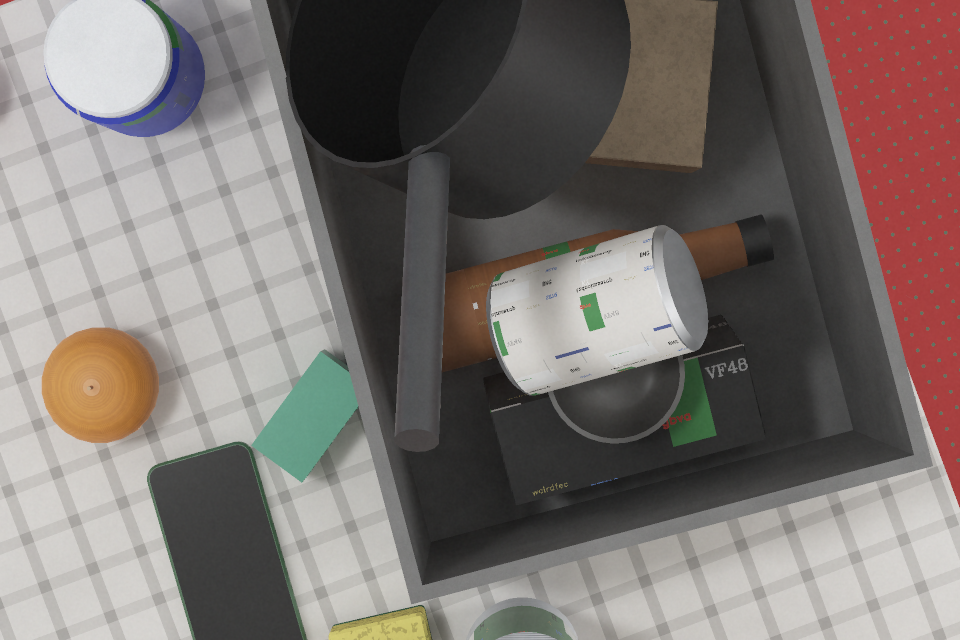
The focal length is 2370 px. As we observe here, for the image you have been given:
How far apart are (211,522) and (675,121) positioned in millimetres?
394

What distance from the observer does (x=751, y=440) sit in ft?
4.744

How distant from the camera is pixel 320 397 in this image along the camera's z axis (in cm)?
149.5

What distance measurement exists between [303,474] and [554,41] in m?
0.387

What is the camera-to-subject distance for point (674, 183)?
1532mm

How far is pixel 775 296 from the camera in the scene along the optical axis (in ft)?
5.030

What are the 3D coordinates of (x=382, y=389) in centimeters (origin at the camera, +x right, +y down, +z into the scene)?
(-5.9, 4.2, 144.2)

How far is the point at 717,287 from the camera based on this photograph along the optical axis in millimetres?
1533

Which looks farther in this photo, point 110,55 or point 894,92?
point 894,92

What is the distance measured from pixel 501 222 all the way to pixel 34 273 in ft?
0.998

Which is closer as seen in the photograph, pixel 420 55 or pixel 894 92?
pixel 420 55

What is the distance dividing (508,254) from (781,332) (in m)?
0.184

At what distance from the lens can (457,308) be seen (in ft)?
4.838

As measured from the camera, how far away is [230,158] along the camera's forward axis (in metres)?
1.535

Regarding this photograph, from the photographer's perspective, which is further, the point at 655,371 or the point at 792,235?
the point at 792,235

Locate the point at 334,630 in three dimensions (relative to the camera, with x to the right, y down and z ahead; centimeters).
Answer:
(-9.3, 19.8, 151.0)

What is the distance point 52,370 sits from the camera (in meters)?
1.481
